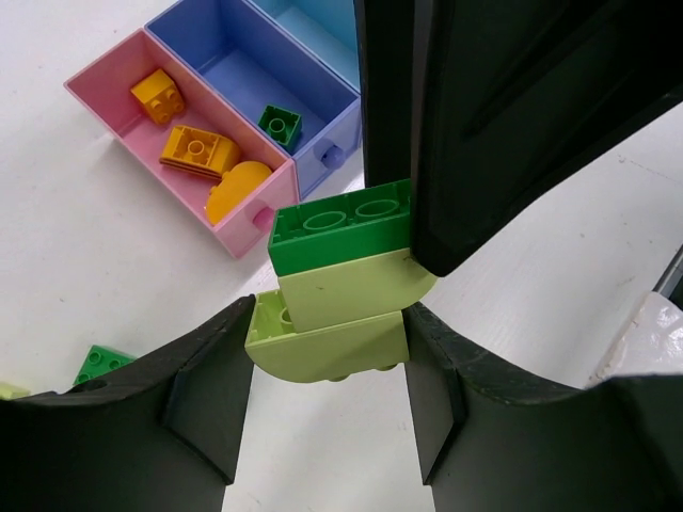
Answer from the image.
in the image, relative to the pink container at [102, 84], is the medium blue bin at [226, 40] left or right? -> right
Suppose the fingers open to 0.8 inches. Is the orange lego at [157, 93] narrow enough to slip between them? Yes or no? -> no
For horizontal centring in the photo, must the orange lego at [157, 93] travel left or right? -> right
